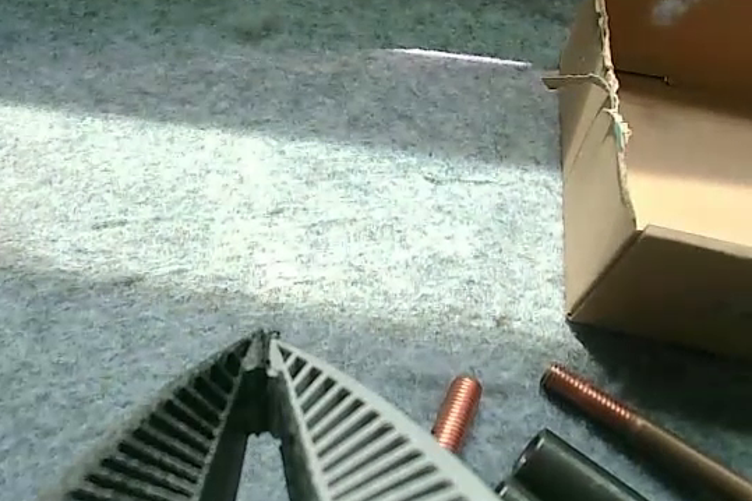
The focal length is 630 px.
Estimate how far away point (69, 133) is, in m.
0.258
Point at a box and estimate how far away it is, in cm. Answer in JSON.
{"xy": [662, 239], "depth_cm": 17.8}
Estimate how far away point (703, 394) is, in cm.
20.9
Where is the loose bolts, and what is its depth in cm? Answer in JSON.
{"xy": [458, 409], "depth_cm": 19.2}
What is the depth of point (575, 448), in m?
0.195
